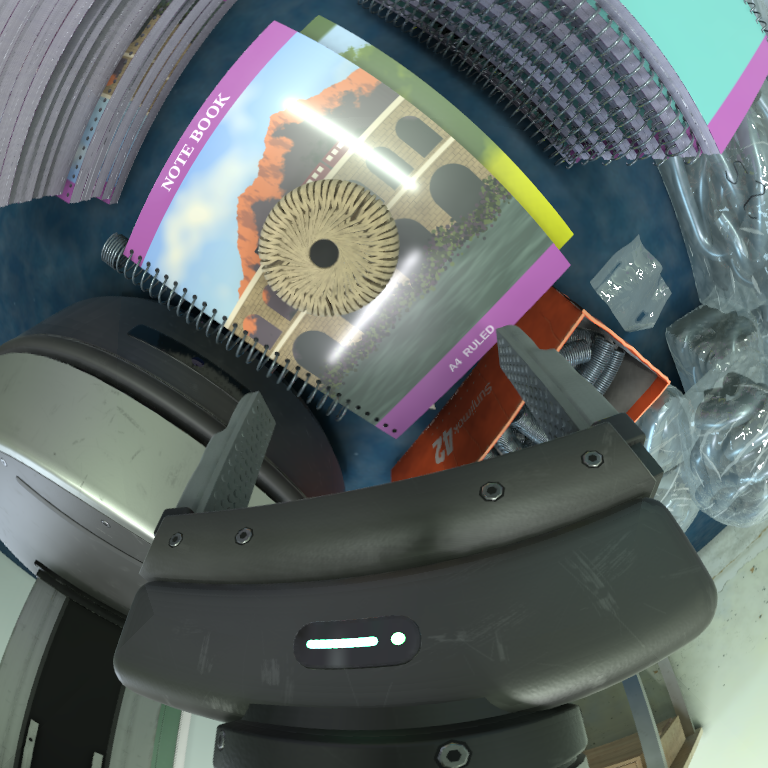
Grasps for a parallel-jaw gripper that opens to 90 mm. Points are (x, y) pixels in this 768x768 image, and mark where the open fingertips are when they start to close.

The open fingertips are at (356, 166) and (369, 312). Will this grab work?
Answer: Yes

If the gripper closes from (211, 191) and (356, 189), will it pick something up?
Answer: No

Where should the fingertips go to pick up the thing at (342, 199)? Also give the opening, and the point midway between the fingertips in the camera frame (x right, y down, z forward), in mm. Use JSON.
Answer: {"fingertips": [[270, 195], [391, 293]], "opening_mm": 90, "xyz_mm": [-29, -78, 177]}

